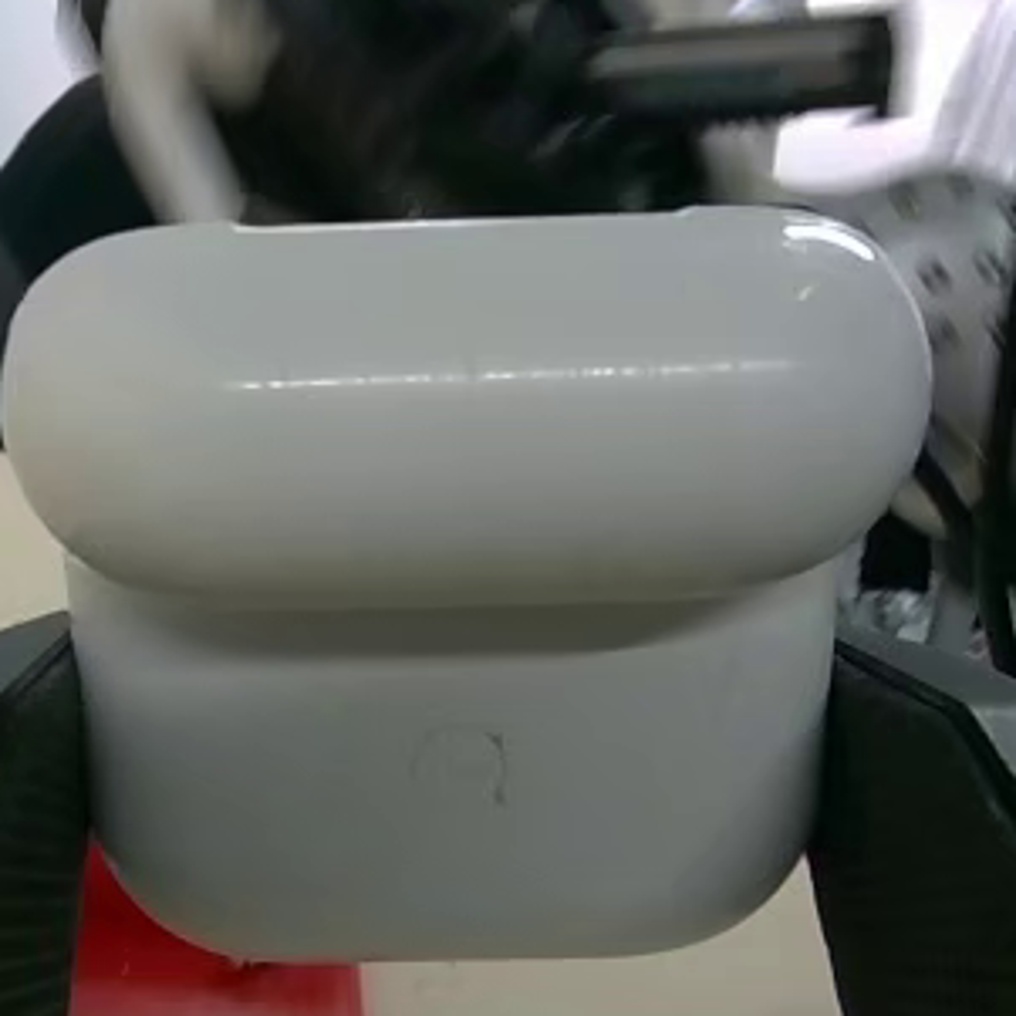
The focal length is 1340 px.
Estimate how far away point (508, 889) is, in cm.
8.7
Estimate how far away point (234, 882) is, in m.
0.088
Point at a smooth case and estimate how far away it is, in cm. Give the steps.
Location: (453, 622)
Edges: (68, 603), (833, 577)
Size in the image = √((833 − 68)² + (603 − 577)²) = 765 px
True size ≈ 4.9 cm
Distance = focal length × true size / size in the image = 1340 × 4.9 / 765 = 8.6 cm
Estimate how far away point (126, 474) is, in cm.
7.6
